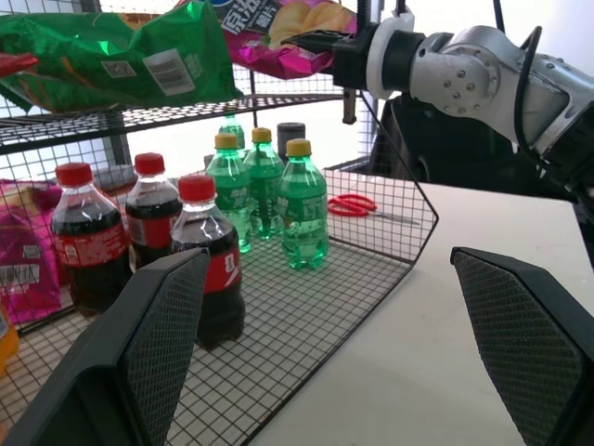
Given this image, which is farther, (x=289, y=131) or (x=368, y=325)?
(x=289, y=131)

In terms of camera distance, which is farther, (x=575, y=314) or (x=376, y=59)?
(x=376, y=59)

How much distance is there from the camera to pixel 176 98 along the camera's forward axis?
0.26m

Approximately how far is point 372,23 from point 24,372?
0.42m

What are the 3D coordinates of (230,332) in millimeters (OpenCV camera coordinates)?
(-60, 97, 337)

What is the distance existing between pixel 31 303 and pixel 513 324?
43.9cm

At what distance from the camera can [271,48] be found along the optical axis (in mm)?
349

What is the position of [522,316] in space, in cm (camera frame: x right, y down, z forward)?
(4.5, 1.8, 7.3)

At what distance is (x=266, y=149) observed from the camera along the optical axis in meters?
0.50

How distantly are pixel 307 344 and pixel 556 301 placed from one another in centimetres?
29.0

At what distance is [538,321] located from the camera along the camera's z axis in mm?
68

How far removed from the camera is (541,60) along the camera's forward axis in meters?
0.25

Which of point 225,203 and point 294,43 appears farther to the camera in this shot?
point 225,203

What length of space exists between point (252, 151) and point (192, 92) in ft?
0.80

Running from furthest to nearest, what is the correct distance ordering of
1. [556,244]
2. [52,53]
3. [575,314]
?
1. [556,244]
2. [52,53]
3. [575,314]

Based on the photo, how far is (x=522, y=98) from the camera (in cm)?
24.9

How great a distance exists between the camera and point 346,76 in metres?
0.32

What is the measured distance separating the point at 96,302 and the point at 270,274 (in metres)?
0.19

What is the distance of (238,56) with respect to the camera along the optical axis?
0.36m

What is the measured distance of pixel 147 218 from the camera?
363 millimetres

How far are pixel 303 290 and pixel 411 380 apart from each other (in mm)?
159

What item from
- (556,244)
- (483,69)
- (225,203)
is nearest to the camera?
(483,69)

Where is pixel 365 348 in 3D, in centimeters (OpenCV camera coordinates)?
(6.3, 11.2, 33.4)
